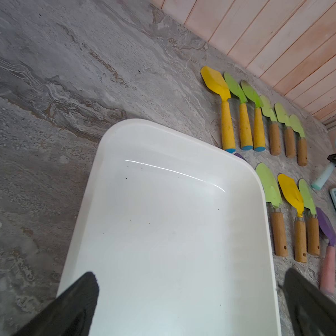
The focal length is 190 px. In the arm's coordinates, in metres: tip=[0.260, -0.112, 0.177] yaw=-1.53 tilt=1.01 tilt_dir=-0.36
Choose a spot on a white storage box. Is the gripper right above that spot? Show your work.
White storage box: at (173, 218)
Going straight down, the gripper lands at: (119, 269)
Offset right in the image ≈ 0.068 m
Offset up in the image ≈ 0.062 m
Image right, in the arm's axes = (cos(yaw), sin(yaw)) = (cos(-1.53), sin(-1.53)) = (0.041, -0.999)
Image up, in the arm's axes = (-sin(yaw), cos(yaw)) = (0.999, 0.041)
Move = offset right × image right + offset up × image up = 0.068 × (0.041, -0.999) + 0.062 × (0.999, 0.041) = (0.065, -0.065) m
Goal = tip + move = (0.260, -0.112) + (0.065, -0.065) = (0.325, -0.177) m
Distance to move = √(0.065² + (-0.065)²) = 0.092 m
Lined up (within 0.02 m)? 0.092 ≥ 0.02, so no
